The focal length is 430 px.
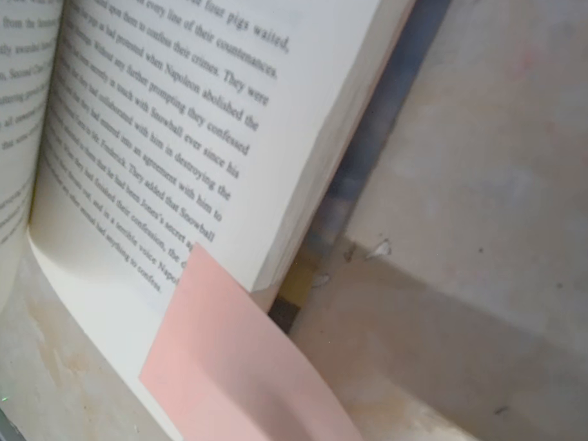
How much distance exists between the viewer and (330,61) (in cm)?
9.8

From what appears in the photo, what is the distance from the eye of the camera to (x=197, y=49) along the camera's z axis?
0.109m

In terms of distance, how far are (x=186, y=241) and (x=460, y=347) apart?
7.6 centimetres

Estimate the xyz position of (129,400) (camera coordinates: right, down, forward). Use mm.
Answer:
(-74, 76, 184)

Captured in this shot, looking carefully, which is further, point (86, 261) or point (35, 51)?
point (86, 261)

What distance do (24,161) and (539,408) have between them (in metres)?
0.159

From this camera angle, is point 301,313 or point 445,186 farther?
point 301,313

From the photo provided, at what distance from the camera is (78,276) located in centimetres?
15.6

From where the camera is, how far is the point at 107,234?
0.139 m

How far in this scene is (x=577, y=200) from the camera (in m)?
0.095

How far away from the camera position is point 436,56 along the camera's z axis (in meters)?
0.103

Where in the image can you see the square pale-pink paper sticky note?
(267, 429)

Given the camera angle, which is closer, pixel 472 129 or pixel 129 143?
pixel 472 129

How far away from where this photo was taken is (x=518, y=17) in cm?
9.6

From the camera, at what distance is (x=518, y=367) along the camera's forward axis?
0.342 feet

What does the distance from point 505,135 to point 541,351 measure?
4.5 cm

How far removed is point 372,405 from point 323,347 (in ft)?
0.065

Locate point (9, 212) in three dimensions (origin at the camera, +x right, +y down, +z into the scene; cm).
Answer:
(-9.6, -0.2, 13.6)
